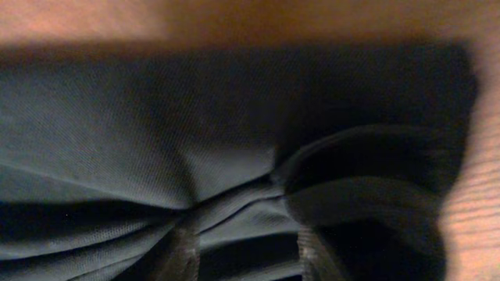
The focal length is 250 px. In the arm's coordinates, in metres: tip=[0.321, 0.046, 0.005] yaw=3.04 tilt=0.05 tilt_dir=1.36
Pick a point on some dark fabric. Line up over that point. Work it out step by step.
Dark fabric: at (248, 144)
Going straight down, the gripper lands at: (247, 195)
Gap right in the image: about 0.000 m
Gap up in the image: about 0.026 m
Image right, in the arm's axes = (cos(yaw), sin(yaw)) = (cos(3.04), sin(3.04)) = (-0.995, 0.101)
Image up, in the arm's axes = (-sin(yaw), cos(yaw)) = (-0.101, -0.995)
Move = gap right * image right + gap up * image up = 0.000 * (-0.995, 0.101) + 0.026 * (-0.101, -0.995) = (-0.003, -0.026) m
New position = tip + move = (0.321, 0.046) + (-0.003, -0.026) = (0.318, 0.020) m
Distance to move = sqrt((-0.003)^2 + (-0.026)^2) = 0.026 m
Lined up to begin with (within 0.02 m)? 0.026 >= 0.02, so no
